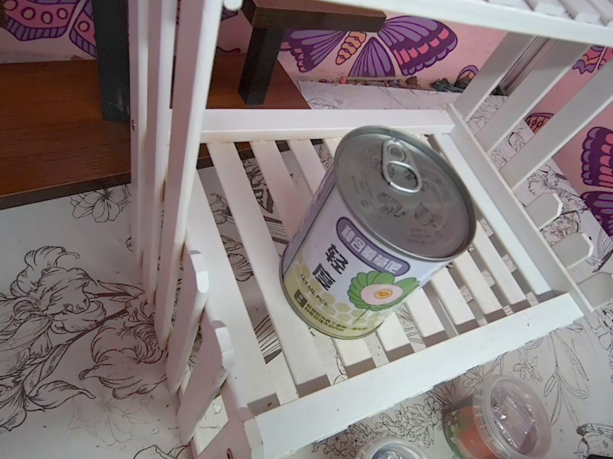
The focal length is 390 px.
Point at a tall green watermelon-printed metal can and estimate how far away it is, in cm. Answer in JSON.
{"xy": [388, 224], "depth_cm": 16.8}
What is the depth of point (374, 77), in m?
0.637
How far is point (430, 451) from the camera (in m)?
0.360
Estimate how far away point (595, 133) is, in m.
0.688
